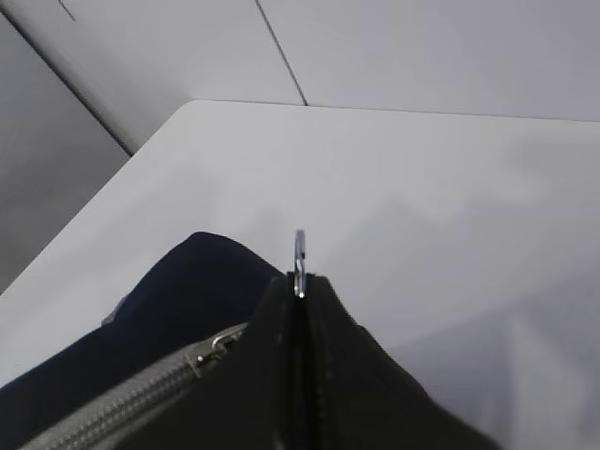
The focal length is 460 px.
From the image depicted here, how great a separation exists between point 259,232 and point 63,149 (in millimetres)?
818

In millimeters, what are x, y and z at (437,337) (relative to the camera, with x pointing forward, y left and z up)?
(345, -101, -96)

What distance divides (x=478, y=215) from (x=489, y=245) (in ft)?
0.108

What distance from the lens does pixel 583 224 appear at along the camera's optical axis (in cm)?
35.6

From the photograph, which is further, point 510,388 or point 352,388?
point 510,388

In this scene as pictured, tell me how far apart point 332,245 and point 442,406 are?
6.90 inches

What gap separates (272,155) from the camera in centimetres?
58.2

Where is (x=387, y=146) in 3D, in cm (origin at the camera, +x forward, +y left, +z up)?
(50.4, -9.4, 6.7)

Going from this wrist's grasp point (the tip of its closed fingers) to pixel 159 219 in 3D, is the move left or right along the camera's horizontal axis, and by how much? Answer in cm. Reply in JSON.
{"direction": "left", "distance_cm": 18.0}

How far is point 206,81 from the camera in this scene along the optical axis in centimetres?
72.7

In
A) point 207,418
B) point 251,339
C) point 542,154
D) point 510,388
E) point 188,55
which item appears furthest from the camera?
point 188,55

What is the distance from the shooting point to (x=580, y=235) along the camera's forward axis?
351 mm

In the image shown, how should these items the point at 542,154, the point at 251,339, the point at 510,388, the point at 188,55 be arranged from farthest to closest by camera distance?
the point at 188,55 → the point at 542,154 → the point at 510,388 → the point at 251,339

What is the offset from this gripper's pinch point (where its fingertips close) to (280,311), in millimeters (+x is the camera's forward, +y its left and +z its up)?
(-26, 3, 4)

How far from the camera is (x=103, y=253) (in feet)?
1.936

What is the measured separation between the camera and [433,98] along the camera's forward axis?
494 mm

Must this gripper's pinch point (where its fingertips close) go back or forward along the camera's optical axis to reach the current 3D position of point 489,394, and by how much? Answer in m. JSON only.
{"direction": "forward", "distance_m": 0.185}

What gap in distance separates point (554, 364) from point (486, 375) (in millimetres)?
43

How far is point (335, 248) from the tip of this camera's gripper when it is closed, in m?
0.320

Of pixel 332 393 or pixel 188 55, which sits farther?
pixel 188 55

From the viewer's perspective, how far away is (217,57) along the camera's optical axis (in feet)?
2.163

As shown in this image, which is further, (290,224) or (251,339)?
(290,224)

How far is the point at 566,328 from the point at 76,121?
3.660 ft

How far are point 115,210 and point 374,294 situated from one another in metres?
0.418

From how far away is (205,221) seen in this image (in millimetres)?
549

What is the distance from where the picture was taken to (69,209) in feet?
3.770

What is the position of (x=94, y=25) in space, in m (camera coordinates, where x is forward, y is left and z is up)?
(0.799, 0.358, 0.314)
